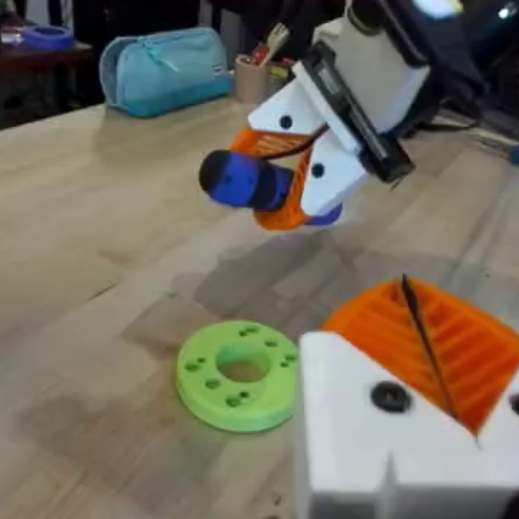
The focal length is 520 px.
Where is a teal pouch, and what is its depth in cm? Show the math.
Position in the image: (167, 67)
Edge pixels: (159, 33), (170, 111)
Apparent size = √((170 - 159)² + (111 - 33)²) = 79 px
Real size ≈ 10.5 cm
Depth = focal length × real size / apparent size = 520 × 10.5 / 79 = 69.1 cm
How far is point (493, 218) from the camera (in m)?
0.631
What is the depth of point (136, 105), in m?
0.712
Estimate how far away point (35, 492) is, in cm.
28.0
